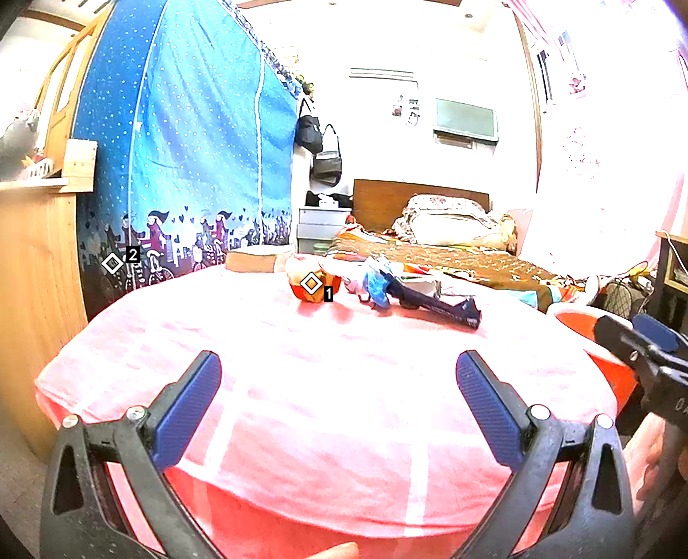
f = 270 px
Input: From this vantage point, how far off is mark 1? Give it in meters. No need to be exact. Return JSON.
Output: {"answer_m": 0.30}
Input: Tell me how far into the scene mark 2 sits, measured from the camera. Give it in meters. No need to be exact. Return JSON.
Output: {"answer_m": 0.60}
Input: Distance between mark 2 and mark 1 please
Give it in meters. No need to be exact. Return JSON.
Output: {"answer_m": 0.71}
